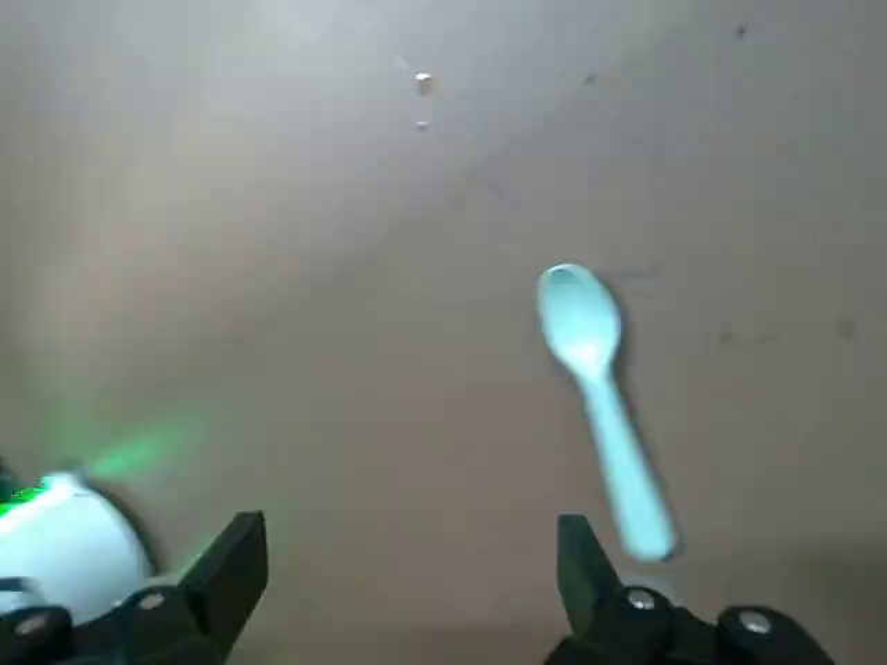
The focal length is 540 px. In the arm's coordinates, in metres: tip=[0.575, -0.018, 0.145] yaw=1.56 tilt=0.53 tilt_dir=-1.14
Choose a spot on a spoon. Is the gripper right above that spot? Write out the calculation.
Spoon: at (602, 401)
Spot straight below the gripper: (559, 361)
Gap right in the picture ~ 0.024 m
Gap up in the picture ~ -0.015 m
Picture right, in the arm's axes = (cos(yaw), sin(yaw)) = (cos(1.56), sin(1.56)) = (0.011, 1.000)
Picture up, in the arm's axes = (-sin(yaw), cos(yaw)) = (-1.000, 0.011)
Move = gap right * picture right + gap up * picture up = 0.024 * (0.011, 1.000) + (-0.015) * (-1.000, 0.011) = (0.015, 0.024) m
Target = tip + move = (0.575, -0.018) + (0.015, 0.024) = (0.590, 0.006) m
Length of the move = sqrt(0.015**2 + 0.024**2) = 0.028 m
Lined up (within 0.02 m)? 0.028 >= 0.02, so no
